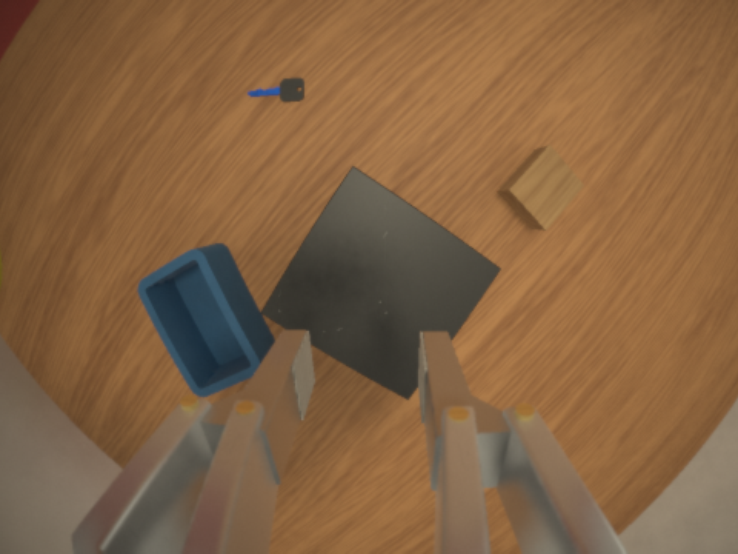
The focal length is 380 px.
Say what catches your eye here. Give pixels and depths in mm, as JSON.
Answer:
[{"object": "box", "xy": [378, 282], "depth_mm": 223}, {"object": "tray", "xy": [203, 322], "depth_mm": 295}, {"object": "key", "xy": [283, 90], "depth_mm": 265}, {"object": "block", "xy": [540, 188], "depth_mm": 258}]

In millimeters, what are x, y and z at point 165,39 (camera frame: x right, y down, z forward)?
(-186, -208, 254)

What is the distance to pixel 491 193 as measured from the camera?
285 millimetres

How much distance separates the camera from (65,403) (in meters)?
0.311

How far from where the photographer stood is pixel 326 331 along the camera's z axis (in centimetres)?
22.7

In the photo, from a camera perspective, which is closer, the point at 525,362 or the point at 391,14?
the point at 391,14

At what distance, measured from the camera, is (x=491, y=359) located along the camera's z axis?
310 millimetres

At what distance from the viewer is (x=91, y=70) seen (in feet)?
0.835

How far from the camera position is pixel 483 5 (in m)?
0.256

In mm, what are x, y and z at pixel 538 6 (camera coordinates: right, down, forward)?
(148, -248, 255)

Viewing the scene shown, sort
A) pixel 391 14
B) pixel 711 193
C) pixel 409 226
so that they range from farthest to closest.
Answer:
pixel 711 193 → pixel 391 14 → pixel 409 226

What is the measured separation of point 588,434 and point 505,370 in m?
0.143

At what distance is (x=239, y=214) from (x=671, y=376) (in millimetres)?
480

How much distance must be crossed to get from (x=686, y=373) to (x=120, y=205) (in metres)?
0.624

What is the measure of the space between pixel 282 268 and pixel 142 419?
220 mm

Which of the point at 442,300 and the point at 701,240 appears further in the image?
the point at 701,240

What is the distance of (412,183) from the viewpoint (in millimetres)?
283

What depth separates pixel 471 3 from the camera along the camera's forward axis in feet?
0.839
